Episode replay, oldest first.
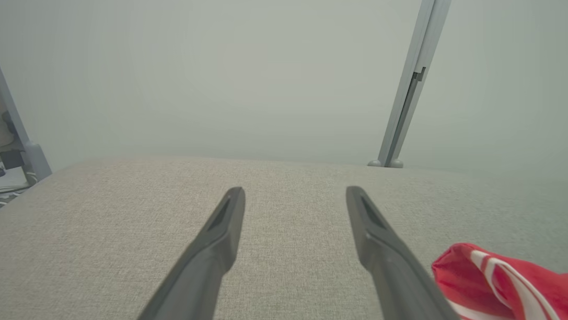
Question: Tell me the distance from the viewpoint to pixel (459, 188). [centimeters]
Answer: 38.0 centimetres

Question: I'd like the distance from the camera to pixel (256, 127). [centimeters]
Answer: 70.5 centimetres

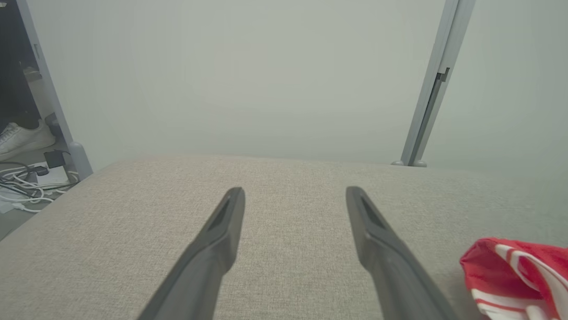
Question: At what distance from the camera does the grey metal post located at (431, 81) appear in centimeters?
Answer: 64.7 centimetres

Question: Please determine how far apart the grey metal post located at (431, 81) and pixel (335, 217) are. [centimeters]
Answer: 55.2 centimetres

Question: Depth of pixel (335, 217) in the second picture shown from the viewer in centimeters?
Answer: 29.5 centimetres

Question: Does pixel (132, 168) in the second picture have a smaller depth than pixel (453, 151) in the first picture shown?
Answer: yep

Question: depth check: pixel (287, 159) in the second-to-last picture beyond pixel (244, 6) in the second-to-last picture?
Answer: yep

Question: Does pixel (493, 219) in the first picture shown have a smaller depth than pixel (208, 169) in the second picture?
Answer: yep

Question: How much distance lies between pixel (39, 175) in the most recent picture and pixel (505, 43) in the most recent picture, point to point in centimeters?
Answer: 152.2 centimetres

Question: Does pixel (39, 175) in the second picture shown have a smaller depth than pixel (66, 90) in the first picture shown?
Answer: nope

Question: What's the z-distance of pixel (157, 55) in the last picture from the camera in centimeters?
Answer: 66.7 centimetres

